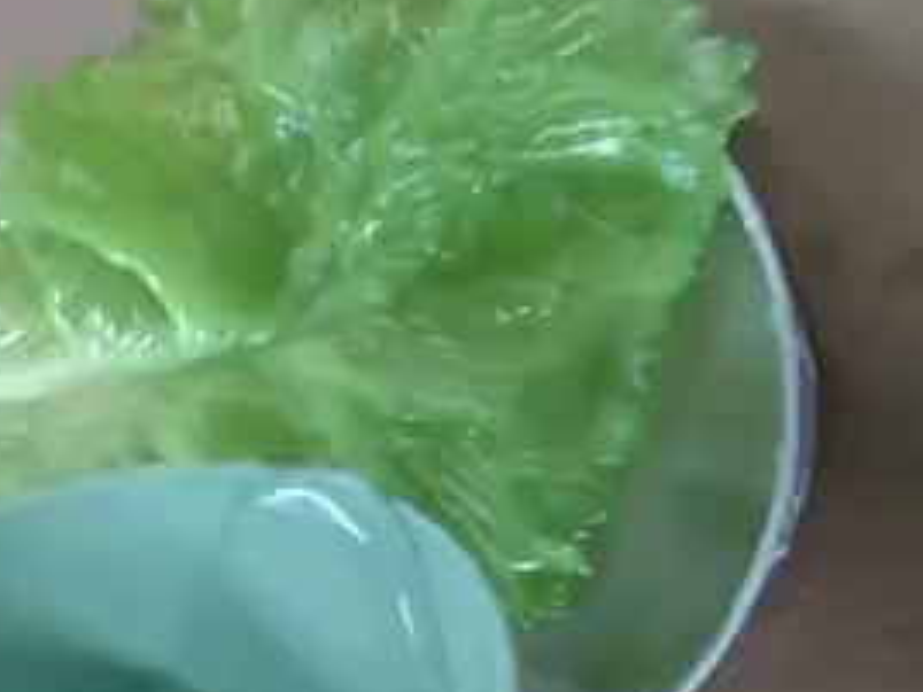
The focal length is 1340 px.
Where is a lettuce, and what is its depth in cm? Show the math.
Location: (370, 222)
Edge pixels: (13, 102), (666, 320)
Apparent size = √((666 − 13)² + (320 − 102)²) = 688 px
Actual size ≈ 10.5 cm
Depth = focal length × actual size / apparent size = 1340 × 10.5 / 688 = 20.5 cm
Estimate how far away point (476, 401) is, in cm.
20.1
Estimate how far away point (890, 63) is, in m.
0.207
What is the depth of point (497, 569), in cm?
20.3
